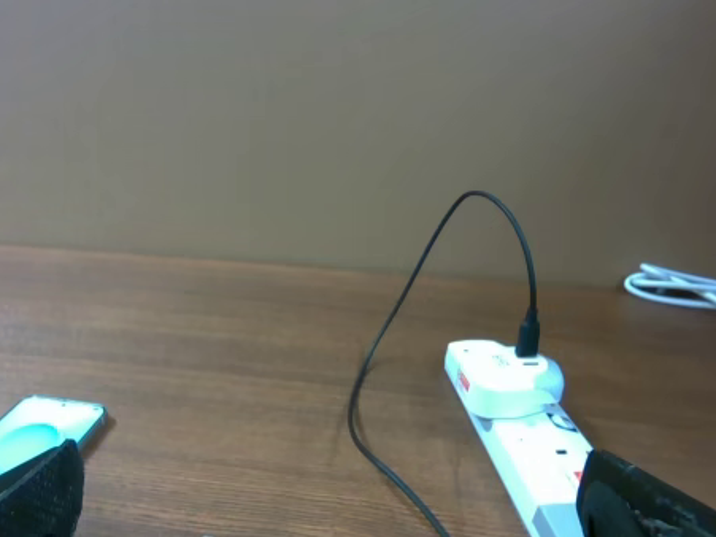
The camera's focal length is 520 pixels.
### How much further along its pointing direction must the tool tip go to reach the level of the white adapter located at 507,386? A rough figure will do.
about 0.22 meters

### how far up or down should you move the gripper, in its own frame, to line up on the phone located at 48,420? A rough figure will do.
down 0.17 meters

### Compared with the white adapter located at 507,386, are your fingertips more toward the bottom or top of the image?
bottom

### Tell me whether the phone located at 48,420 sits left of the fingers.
yes

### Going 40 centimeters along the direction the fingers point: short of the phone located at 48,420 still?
no

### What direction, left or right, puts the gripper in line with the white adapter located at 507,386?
right

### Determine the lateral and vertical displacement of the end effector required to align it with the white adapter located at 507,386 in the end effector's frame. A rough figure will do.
right 0.12 meters; down 0.14 meters

